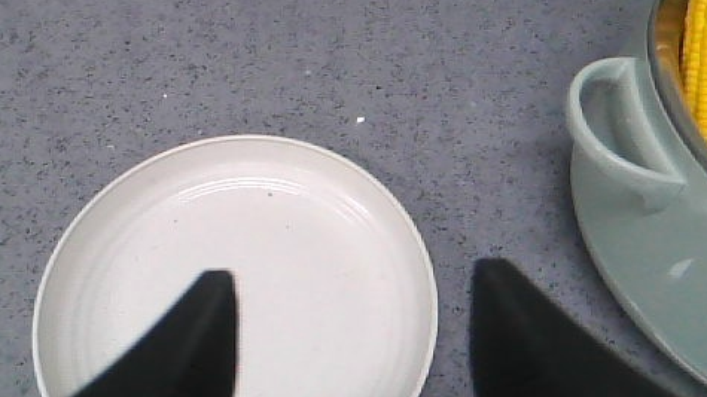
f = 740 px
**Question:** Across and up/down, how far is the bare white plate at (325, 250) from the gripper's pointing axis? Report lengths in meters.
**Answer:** Left 0.011 m / down 0.137 m

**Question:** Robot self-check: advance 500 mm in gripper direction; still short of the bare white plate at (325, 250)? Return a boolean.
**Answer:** False

